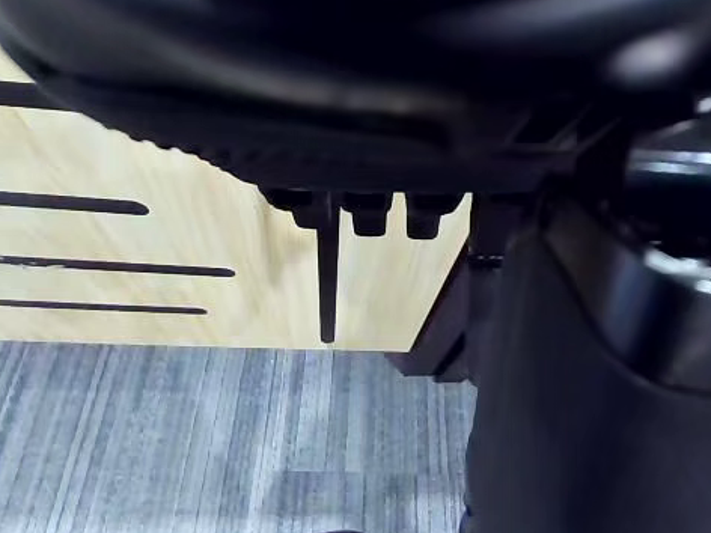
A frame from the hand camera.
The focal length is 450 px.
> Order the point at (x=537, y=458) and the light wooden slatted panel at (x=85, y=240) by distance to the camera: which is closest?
the point at (x=537, y=458)
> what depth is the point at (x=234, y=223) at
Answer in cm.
roughly 32.6 centimeters
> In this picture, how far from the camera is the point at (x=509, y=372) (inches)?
roughly 2.5 inches
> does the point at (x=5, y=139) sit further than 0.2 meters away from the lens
yes
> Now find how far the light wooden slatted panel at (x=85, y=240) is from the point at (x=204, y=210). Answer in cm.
roughly 10.8 centimeters
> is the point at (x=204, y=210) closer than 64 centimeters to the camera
yes
